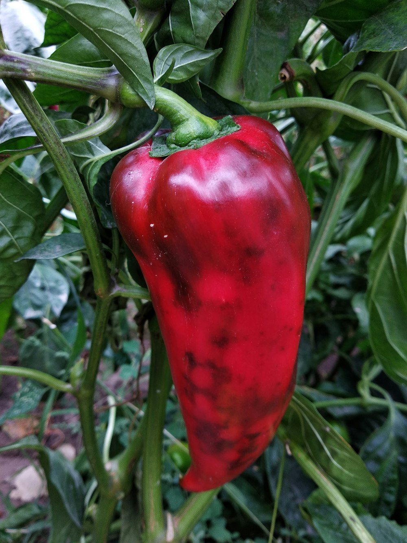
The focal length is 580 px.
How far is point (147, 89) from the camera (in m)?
0.19
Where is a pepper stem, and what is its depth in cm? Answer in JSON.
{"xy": [176, 115], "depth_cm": 20.5}
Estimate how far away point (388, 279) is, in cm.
30.6
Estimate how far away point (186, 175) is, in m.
0.19
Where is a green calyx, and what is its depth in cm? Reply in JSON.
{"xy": [173, 146], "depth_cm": 20.9}
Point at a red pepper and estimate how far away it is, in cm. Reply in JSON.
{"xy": [221, 284], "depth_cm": 20.2}
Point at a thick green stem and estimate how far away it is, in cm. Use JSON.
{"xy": [67, 181], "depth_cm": 20.6}
